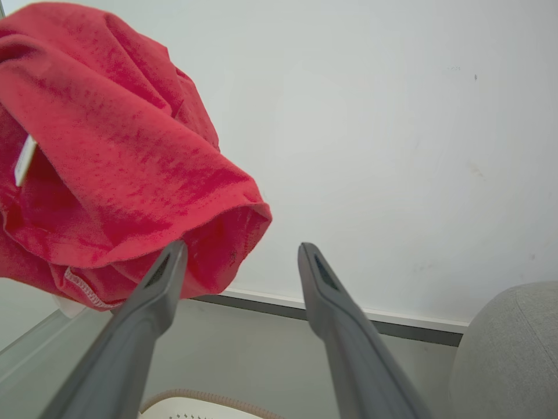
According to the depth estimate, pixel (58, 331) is 0.774m from the camera.
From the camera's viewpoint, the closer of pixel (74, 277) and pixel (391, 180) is pixel (74, 277).
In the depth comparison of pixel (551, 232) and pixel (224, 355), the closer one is pixel (551, 232).
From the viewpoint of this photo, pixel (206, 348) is 0.724m away.
